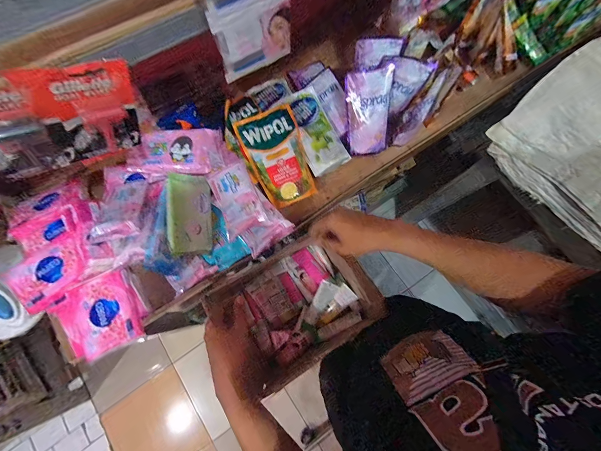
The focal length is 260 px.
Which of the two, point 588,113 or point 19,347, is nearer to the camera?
point 588,113

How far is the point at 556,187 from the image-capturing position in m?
0.650

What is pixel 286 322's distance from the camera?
86.0 centimetres

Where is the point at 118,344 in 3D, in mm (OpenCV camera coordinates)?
(-365, 240, 530)

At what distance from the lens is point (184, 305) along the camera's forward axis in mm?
1034

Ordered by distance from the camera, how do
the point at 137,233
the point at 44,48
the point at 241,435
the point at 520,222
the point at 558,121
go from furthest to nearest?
the point at 520,222 > the point at 558,121 > the point at 137,233 > the point at 241,435 > the point at 44,48

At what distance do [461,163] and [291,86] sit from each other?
22.62 inches

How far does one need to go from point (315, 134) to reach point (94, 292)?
59.9cm

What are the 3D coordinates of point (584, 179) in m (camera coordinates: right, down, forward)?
(0.654, -0.107, 0.609)

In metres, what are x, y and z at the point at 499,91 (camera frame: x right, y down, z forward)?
(0.585, -0.392, 0.776)

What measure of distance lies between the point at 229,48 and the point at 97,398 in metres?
1.711

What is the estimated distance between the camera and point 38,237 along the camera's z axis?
0.605 meters

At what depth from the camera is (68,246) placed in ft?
1.919

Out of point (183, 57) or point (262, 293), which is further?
point (262, 293)

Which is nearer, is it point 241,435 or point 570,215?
point 241,435

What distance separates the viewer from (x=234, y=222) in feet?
1.845

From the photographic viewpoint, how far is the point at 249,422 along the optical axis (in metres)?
0.365

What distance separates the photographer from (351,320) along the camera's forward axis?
78.6cm

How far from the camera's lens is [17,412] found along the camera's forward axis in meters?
0.956

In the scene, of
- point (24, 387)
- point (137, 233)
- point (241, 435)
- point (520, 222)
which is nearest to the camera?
point (241, 435)

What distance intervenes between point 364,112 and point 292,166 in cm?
21.7

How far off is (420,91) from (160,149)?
0.601 m

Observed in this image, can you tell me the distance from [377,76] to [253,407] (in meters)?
0.687
